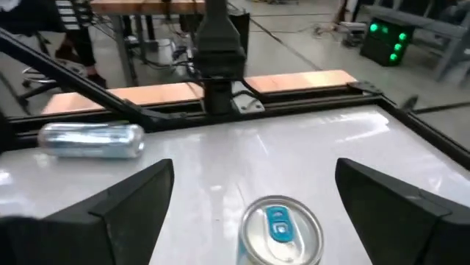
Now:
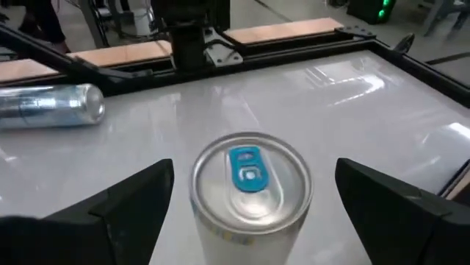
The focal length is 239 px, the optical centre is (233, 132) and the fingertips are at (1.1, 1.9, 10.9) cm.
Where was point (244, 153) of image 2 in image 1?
[276, 211]
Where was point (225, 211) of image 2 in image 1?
[265, 254]
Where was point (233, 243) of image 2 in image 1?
out of view
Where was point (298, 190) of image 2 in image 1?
[314, 242]
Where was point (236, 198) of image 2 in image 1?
[272, 245]
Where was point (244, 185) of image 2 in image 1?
[277, 237]
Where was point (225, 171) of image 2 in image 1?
[264, 224]
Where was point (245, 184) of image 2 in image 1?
[278, 236]
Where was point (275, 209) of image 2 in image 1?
[298, 256]
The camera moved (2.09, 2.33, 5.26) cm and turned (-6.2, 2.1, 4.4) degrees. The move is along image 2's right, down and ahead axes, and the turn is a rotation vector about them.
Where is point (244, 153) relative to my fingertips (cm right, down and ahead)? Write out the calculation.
In image 1: (276, 211)
Lens distortion: small
With the camera's turn undone = (276, 211) rotated by (6.2, -2.1, -4.4) degrees = (271, 180)
Disparity in x = 271 - 244 = 27 px
Pixels from centre = 271 - 233 = 38 px
Depth = (focal length * move right - pixels from centre * move ahead) / disparity = (239 * 2.09 - 38 * 5.26) / 27 = (499.51 - 199.88) / 27 = 299.63 / 27 = 11.1 cm
Right of the camera = (x - centre x) * depth / focal length = (244 - 233) * 11.1 / 239 = 0.5 cm
Down from the camera = (y - centre y) * depth / focal length = (153 - 132) * 11.1 / 239 = 1.0 cm
From the fingertips = (right, down, depth) - fingertips = (0.5, 1.0, 11.1) - (1.1, 1.9, 10.9) = (-0.6, -0.9, 0.2) cm
Between the fingers? yes
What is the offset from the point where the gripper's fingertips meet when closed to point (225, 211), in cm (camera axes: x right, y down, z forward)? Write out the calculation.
In image 1: (265, 254)
Lens distortion: small
With the camera's turn undone = (265, 254) rotated by (6.2, -2.1, -4.4) degrees = (263, 220)
Disparity in x = 263 - 225 = 38 px
Pixels from centre = 263 - 233 = 30 px
Depth = (focal length * move right - pixels from centre * move ahead) / disparity = (239 * 2.09 - 30 * 5.26) / 38 = (499.51 - 157.8) / 38 = 341.71 / 38 = 9.0 cm
Right of the camera = (x - centre x) * depth / focal length = (225 - 233) * 9.0 / 239 = -0.3 cm
Down from the camera = (y - centre y) * depth / focal length = (211 - 132) * 9.0 / 239 = 3.0 cm
From the fingertips = (right, down, depth) - fingertips = (-0.3, 3.0, 9.0) - (1.1, 1.9, 10.9) = (-1.4, 1.1, -1.9) cm
Between the fingers? yes
